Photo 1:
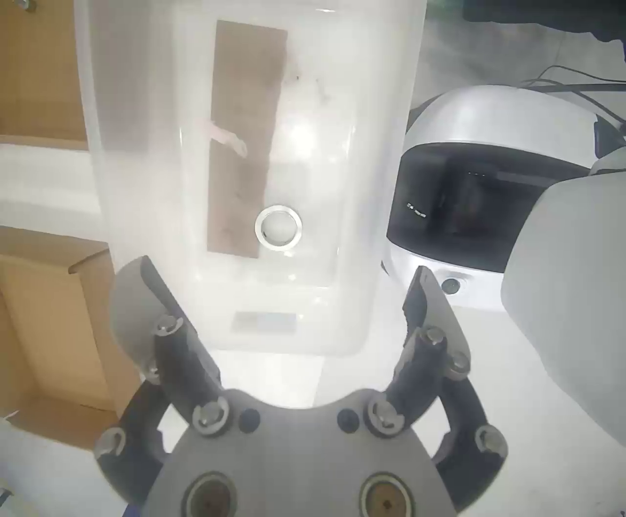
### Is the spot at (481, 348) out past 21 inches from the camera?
Yes.

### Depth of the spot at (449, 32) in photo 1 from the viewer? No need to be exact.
It's roughly 28 inches from the lens.

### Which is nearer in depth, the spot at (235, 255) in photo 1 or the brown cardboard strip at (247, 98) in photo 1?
The brown cardboard strip at (247, 98) in photo 1 is nearer.

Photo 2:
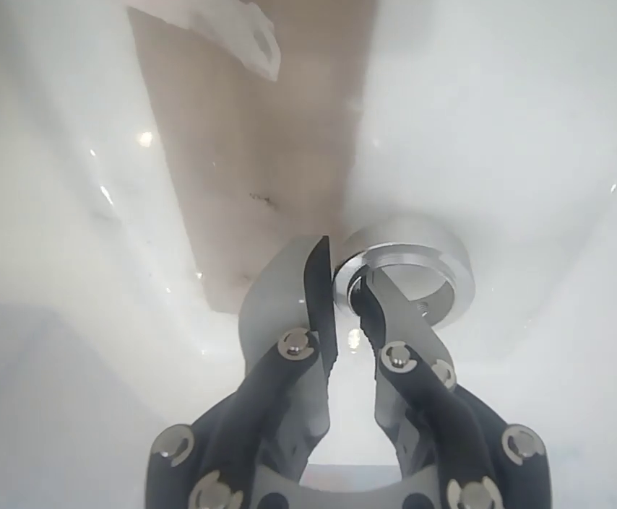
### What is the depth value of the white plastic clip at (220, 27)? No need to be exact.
It's about 4 inches away.

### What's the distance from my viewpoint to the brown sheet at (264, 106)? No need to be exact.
Estimated at 4 inches.

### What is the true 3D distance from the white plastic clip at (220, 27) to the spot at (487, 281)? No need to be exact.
Around 5 inches.

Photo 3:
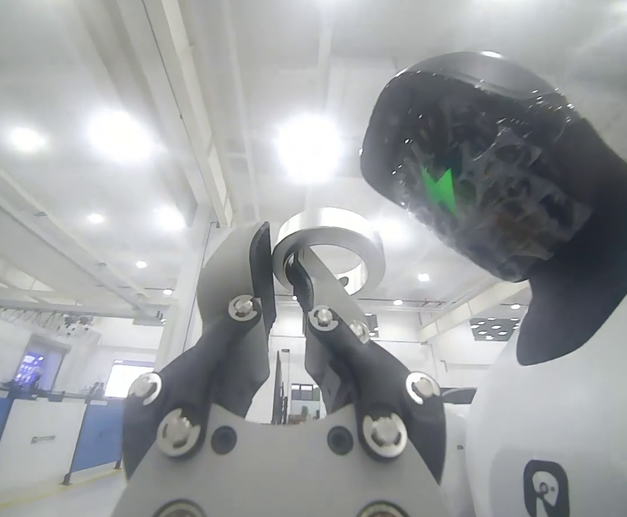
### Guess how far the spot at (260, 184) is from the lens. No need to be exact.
The depth is 159 inches.

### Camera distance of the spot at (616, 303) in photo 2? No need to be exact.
Around 5 inches.

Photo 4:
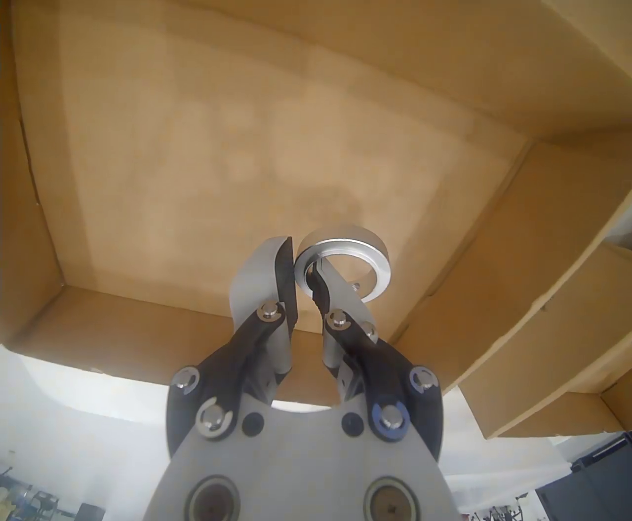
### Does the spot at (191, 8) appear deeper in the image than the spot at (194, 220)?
No.

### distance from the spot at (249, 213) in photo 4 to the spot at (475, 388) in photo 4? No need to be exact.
They're about 12 inches apart.

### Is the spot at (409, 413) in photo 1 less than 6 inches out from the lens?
Yes.

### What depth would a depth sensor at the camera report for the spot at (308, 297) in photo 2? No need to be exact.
4 inches from the camera.

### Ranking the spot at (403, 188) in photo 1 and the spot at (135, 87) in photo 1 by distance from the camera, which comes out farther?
The more distant is the spot at (403, 188) in photo 1.

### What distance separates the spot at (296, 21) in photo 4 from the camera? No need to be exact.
Estimated at 4 inches.

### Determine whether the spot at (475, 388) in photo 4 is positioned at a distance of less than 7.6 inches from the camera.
No.

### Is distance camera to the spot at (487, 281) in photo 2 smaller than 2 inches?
No.

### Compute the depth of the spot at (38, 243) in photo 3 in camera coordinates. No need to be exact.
Roughly 149 inches from the viewpoint.

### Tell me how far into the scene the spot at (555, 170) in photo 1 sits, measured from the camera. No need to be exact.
The spot at (555, 170) in photo 1 sits about 22 inches away.

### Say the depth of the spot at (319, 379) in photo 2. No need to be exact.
4 inches.

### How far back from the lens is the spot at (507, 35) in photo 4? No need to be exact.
The spot at (507, 35) in photo 4 sits about 3 inches away.

